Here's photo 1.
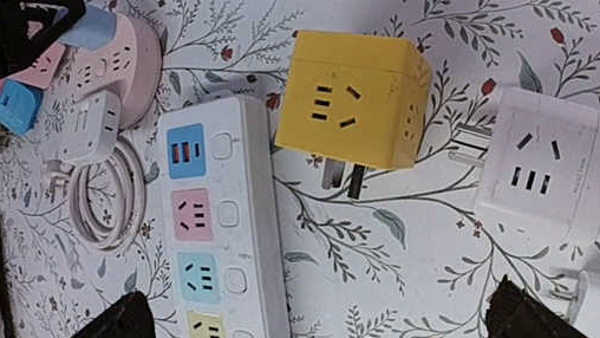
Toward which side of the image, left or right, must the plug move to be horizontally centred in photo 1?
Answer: left
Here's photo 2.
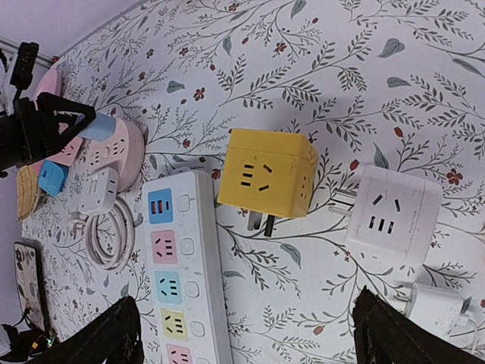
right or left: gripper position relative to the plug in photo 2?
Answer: left
